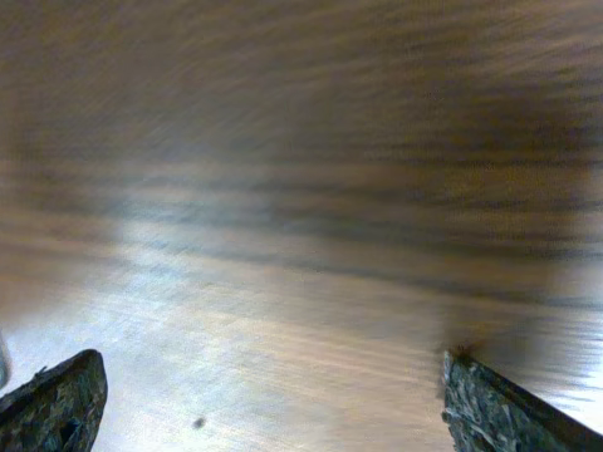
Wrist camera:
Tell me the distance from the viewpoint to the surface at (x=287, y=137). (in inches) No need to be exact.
4 in
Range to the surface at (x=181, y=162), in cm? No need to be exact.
11 cm
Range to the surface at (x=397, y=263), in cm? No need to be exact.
9 cm
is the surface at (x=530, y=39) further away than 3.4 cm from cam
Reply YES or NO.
YES
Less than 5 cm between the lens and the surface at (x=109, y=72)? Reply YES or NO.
NO
